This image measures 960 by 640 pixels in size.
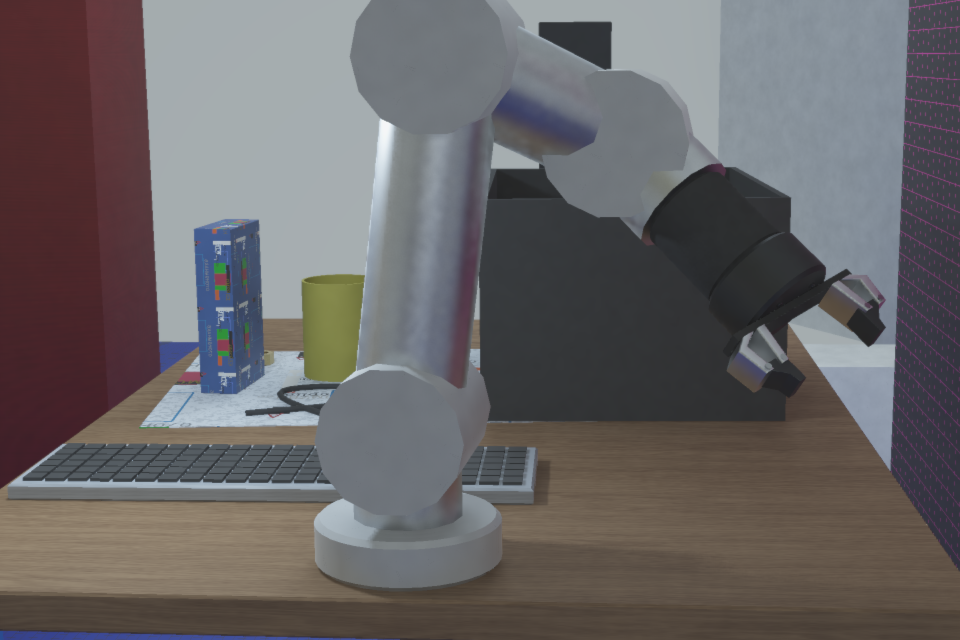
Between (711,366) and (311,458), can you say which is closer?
(311,458)

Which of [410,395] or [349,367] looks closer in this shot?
[410,395]

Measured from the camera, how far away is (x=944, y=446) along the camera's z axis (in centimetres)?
171.8

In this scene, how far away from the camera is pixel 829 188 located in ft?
20.68

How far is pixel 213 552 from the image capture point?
42.72 inches

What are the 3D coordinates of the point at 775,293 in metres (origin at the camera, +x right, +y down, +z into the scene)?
(0.195, -0.017, 0.971)

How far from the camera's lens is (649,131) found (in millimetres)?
1011

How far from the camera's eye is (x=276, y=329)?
197.7cm

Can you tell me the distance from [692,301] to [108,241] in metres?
2.12

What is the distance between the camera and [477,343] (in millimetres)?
1866

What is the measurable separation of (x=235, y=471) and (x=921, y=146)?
3.391ft

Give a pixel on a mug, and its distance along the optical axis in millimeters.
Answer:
[331,325], 1636 millimeters

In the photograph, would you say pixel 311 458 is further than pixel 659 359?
No

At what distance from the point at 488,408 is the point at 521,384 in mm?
373

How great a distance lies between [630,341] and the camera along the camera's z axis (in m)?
1.44

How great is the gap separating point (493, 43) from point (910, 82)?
113.4 cm

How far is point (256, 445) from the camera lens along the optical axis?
4.326ft

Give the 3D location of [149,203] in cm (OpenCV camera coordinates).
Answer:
(-80.1, -28.2, 357.3)
